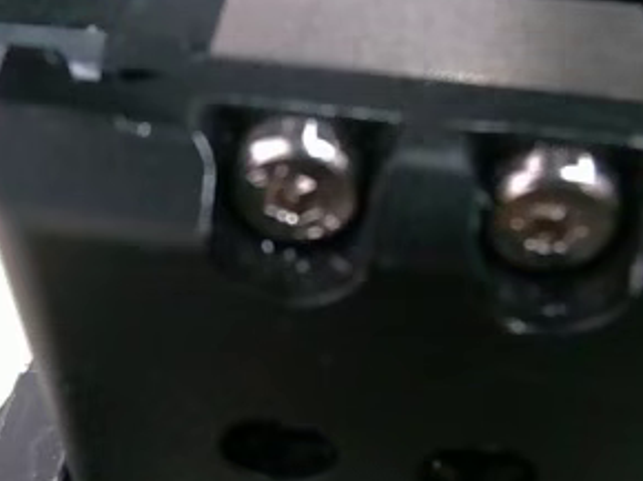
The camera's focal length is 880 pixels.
### Find the depth of the spot at (484, 455). (in centimeters)
4.7 centimeters

### Find the depth of the spot at (72, 446). (in centimeters)
4.9 centimeters

### Checking: how far is the spot at (278, 471) from my camera right now (centimeters)?
4.9 centimeters

### What's the as-the-crow-flies distance from the spot at (318, 444) to the spot at (278, 471) (centimeters)?
0.3 centimeters

